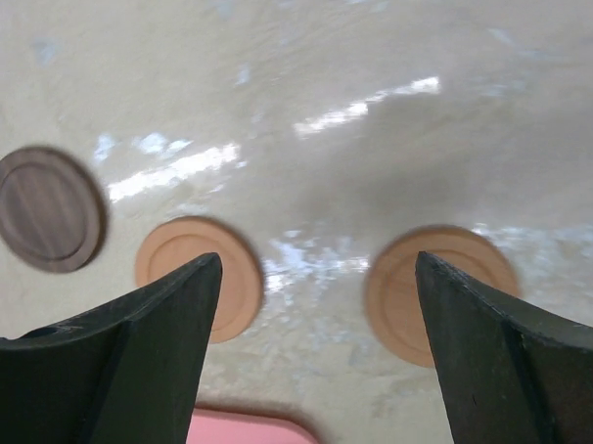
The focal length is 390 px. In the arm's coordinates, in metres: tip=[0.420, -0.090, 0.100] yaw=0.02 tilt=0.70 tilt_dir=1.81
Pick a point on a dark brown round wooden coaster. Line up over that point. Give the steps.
Dark brown round wooden coaster: pixel (53, 221)
Spot straight below the gripper: (345, 217)
Error right in the picture ≈ -0.203 m
Error up in the picture ≈ -0.008 m
Picture right, in the arm's axes = (cos(yaw), sin(yaw)) = (cos(0.02), sin(0.02)) = (1.000, 0.020)
Picture up, in the arm's axes = (-sin(yaw), cos(yaw)) = (-0.020, 1.000)
Move = error right × picture right + error up × picture up = -0.203 × (1.000, 0.020) + (-0.008) × (-0.020, 1.000) = (-0.203, -0.012) m
New position = tip + move = (0.420, -0.090) + (-0.203, -0.012) = (0.217, -0.102) m
Distance to move = √((-0.203)² + (-0.012)²) = 0.203 m
Lined up before moving (within 0.02 m)? 0.203 ≥ 0.02, so no
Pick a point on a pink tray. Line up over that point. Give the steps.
Pink tray: pixel (211, 426)
Spot straight below the gripper: (345, 217)
Error right in the picture ≈ -0.099 m
Error up in the picture ≈ -0.163 m
Picture right, in the arm's axes = (cos(yaw), sin(yaw)) = (cos(0.02), sin(0.02)) = (1.000, 0.020)
Picture up, in the arm's axes = (-sin(yaw), cos(yaw)) = (-0.020, 1.000)
Move = error right × picture right + error up × picture up = -0.099 × (1.000, 0.020) + (-0.163) × (-0.020, 1.000) = (-0.096, -0.165) m
New position = tip + move = (0.420, -0.090) + (-0.096, -0.165) = (0.324, -0.255) m
Distance to move = √((-0.096)² + (-0.165)²) = 0.191 m
Lined up before moving (within 0.02 m)? 0.191 ≥ 0.02, so no
